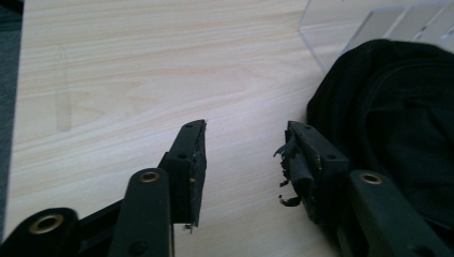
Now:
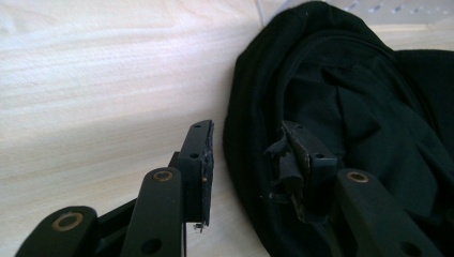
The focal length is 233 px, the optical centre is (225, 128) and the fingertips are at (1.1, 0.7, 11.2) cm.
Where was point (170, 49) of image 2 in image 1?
[245, 108]
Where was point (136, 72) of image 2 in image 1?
[218, 130]
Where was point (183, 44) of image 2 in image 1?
[255, 102]
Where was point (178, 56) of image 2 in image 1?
[251, 113]
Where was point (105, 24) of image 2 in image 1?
[192, 97]
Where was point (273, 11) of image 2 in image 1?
[333, 61]
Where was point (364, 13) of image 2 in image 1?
[437, 40]
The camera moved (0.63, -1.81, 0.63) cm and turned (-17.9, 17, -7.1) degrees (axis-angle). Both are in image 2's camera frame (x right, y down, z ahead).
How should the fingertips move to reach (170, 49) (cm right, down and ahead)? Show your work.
Same point in image 1: (245, 108)
Lens distortion: small
Without the rotation = (245, 108) rotated by (17.9, -17, 7.1) degrees = (181, 27)
Disparity in y = 27 - 49 = -22 px
Pixels from centre = 27 - 128 = -101 px
Depth = (focal length · move down - pixels from centre · move ahead) / disparity = (233 · (-1.81) - (-101) · 0.63) / (-22) = (-421.73 - (-63.63)) / (-22) = -358.1 / (-22) = 16.3 cm
Right of the camera = (x - centre x) · depth / focal length = (170 - 225) · 16.3 / 233 = -3.8 cm
Down from the camera = (y - centre y) · depth / focal length = (49 - 128) · 16.3 / 233 = -5.5 cm
From the fingertips = (right, down, depth) - fingertips = (-3.8, -5.5, 16.3) - (1.1, 0.7, 11.2) = (-4.9, -6.2, 5.1) cm
Between the fingers? no
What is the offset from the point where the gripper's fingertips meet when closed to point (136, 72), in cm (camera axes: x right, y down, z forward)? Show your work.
Same point in image 1: (218, 130)
Lens distortion: small
Without the rotation = (218, 130) rotated by (17.9, -17, 7.1) degrees = (148, 47)
Disparity in y = 47 - 72 = -25 px
Pixels from centre = 47 - 128 = -81 px
Depth = (focal length · move down - pixels from centre · move ahead) / disparity = (233 · (-1.81) - (-81) · 0.63) / (-25) = (-421.73 - (-51.03)) / (-25) = -370.7 / (-25) = 14.8 cm
Right of the camera = (x - centre x) · depth / focal length = (136 - 225) · 14.8 / 233 = -5.7 cm
Down from the camera = (y - centre y) · depth / focal length = (72 - 128) · 14.8 / 233 = -3.6 cm
From the fingertips = (right, down, depth) - fingertips = (-5.7, -3.6, 14.8) - (1.1, 0.7, 11.2) = (-6.8, -4.3, 3.6) cm
Between the fingers? no
